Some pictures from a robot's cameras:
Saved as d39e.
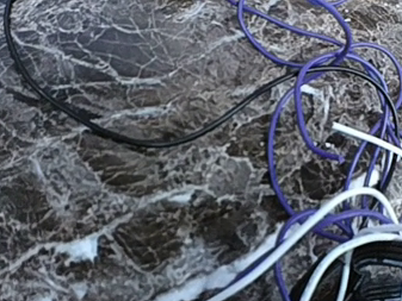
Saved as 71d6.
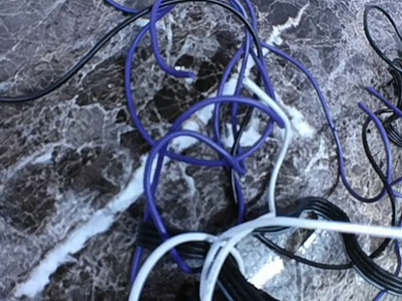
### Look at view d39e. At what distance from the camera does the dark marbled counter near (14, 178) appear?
around 108 millimetres

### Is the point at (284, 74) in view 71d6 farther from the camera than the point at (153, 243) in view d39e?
yes

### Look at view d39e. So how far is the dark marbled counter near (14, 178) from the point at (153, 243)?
around 44 millimetres

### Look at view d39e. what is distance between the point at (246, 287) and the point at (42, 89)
around 84 millimetres

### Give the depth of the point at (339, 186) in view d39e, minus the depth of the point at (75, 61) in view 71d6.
32 millimetres

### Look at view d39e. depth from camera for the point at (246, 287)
around 117 millimetres

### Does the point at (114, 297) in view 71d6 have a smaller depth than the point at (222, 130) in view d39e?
yes

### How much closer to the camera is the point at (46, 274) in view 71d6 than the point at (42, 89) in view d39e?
26 millimetres

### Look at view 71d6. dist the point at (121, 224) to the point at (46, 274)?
around 28 millimetres

